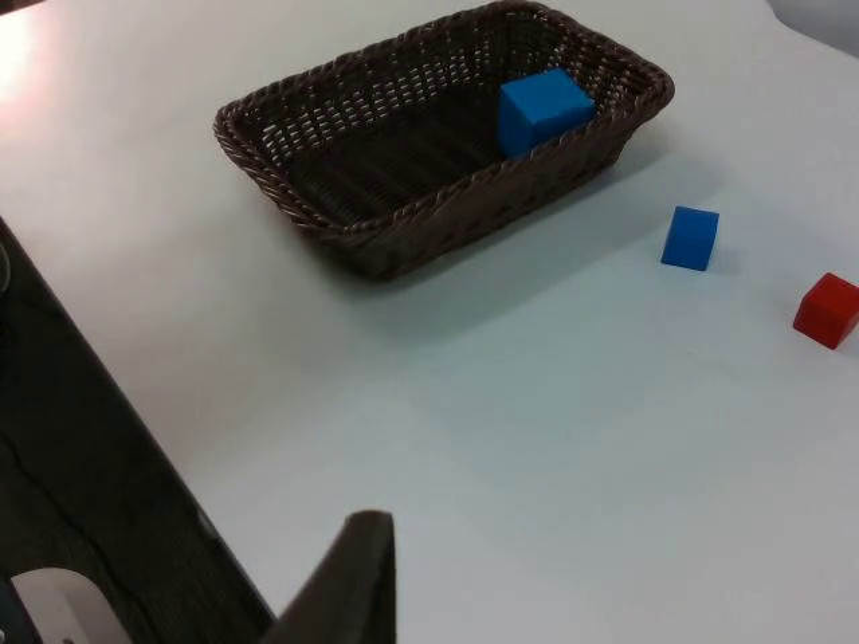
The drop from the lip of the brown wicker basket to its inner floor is 0.062 m.
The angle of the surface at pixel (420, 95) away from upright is 15°.
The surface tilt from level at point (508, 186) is 72°.
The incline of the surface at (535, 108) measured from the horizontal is 2°.
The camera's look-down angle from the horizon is 46°.
